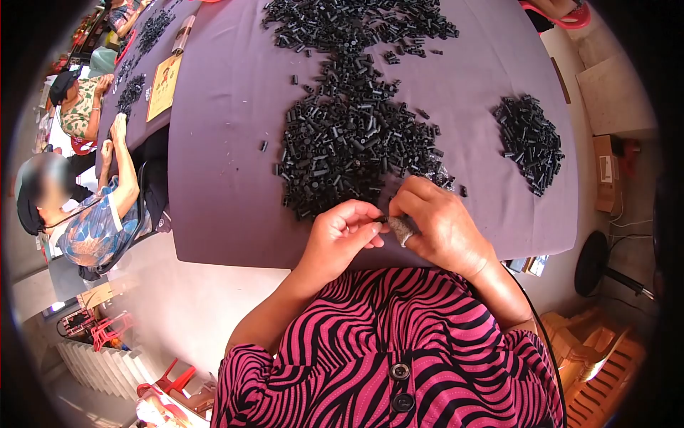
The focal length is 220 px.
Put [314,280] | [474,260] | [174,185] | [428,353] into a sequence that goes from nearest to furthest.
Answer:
[428,353] → [474,260] → [314,280] → [174,185]

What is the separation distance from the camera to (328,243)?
10.07 inches

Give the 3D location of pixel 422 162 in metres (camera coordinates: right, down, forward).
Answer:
(0.120, -0.093, 0.291)

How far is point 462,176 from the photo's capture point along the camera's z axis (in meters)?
0.294

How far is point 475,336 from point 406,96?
0.340 metres

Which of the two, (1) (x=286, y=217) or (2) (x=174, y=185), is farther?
(2) (x=174, y=185)

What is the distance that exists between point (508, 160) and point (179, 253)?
702mm

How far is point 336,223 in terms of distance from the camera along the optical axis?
0.265 meters

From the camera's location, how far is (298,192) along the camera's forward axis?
12.63 inches

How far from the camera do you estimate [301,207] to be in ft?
1.093

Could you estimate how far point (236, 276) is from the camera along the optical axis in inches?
40.76

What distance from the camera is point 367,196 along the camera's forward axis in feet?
1.032

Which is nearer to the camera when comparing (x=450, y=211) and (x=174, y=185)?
(x=450, y=211)

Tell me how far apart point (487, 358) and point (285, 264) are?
1.084 feet

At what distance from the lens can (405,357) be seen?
18.4 centimetres

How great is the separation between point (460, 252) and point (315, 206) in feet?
0.685

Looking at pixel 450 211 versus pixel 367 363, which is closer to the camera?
pixel 367 363

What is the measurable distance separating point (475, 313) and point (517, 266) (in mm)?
650

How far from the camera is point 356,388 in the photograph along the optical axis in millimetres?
166

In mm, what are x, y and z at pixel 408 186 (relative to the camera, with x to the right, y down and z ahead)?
(78, -45, 235)

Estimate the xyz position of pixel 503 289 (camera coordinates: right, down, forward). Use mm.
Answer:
(220, 85, 224)

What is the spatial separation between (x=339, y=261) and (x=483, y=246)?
6.85 inches

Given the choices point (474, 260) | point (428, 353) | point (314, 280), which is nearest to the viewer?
point (428, 353)
